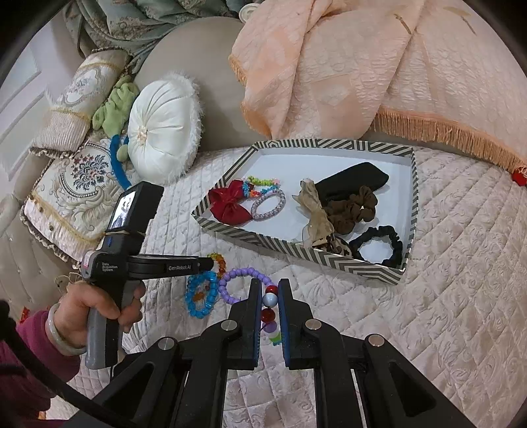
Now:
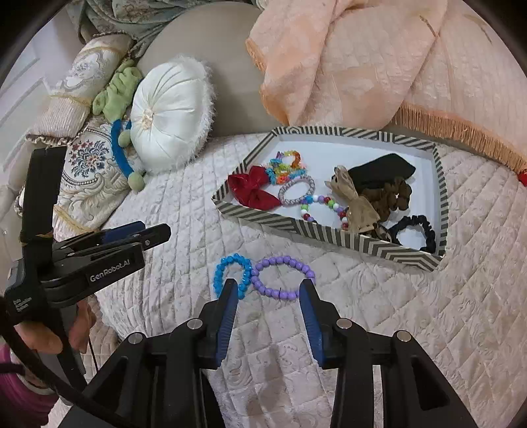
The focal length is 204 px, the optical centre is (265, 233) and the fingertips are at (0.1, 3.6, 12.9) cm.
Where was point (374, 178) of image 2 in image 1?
[343, 189]
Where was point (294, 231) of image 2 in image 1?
[260, 244]
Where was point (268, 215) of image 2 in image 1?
[235, 230]
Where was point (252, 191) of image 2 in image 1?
[227, 205]
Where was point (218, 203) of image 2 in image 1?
[197, 218]
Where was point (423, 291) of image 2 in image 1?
[384, 305]
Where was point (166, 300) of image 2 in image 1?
[150, 305]
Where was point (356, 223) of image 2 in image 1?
[312, 236]
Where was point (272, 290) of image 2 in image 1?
[234, 299]
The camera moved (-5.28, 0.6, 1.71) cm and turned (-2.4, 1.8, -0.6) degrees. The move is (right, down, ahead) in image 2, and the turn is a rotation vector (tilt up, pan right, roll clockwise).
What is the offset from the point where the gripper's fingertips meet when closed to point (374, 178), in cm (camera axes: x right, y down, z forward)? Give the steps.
Match in image 1: (343, 189)
Lens distortion: too large to triangulate
Depth ≈ 24.0 cm
Right of the camera ≈ 14.9 cm
Down from the camera ≈ -7.5 cm
Offset = (right, down, depth) − fingertips = (14.9, -7.5, 24.0) − (0.1, 3.6, 12.9) = (14.8, -11.1, 11.1) cm
Would the fingertips close on that exact spot? no
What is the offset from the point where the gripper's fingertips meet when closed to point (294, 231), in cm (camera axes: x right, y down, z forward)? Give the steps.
Match in image 1: (260, 244)
Lens distortion: small
With the camera's turn undone = (260, 244) rotated by (2.4, -1.8, 0.6) degrees = (254, 235)
Shift in x = 254 − 294 = -40 px
Pixels from centre = 254 − 265 = -11 px
Depth = (focal length × move right − pixels from centre × move ahead) ÷ shift = (204 × (-5.28) − (-11) × 1.71) ÷ (-40) = (-1077.12 − (-18.81)) ÷ (-40) = -1058.31 ÷ (-40) = 26.5 cm
Right of the camera = (x − centre x) × depth ÷ focal length = (294 − 265) × 26.5 ÷ 204 = 3.8 cm
Down from the camera = (y − centre y) × depth ÷ focal length = (231 − 233) × 26.5 ÷ 204 = -0.3 cm
Offset = (right, down, depth) − fingertips = (3.8, -0.3, 26.5) − (0.1, 3.6, 12.9) = (3.7, -3.9, 13.6) cm
Would the fingertips close on that exact spot? no
